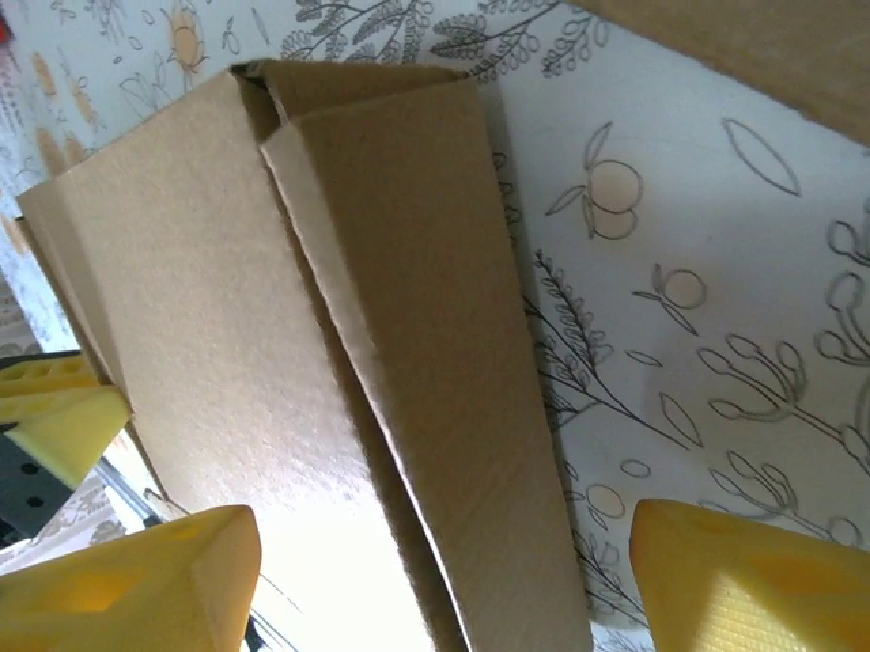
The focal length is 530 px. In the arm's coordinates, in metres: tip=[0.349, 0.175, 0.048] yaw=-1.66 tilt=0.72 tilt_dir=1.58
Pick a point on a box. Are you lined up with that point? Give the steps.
Box: pixel (367, 340)
Spot straight below the gripper: (445, 527)
Gap right in the image ≈ -0.007 m
Gap up in the image ≈ 0.038 m
Image right, in the arm's axes = (cos(yaw), sin(yaw)) = (cos(-1.66), sin(-1.66)) = (-0.089, -0.996)
Image up, in the arm's axes = (-sin(yaw), cos(yaw)) = (0.996, -0.089)
Move = gap right × image right + gap up × image up = -0.007 × (-0.089, -0.996) + 0.038 × (0.996, -0.089) = (0.038, 0.004) m
New position = tip + move = (0.349, 0.175) + (0.038, 0.004) = (0.387, 0.179) m
Length of the move = √(0.038² + 0.004²) = 0.038 m
Lined up (within 0.02 m)? 0.038 ≥ 0.02, so no
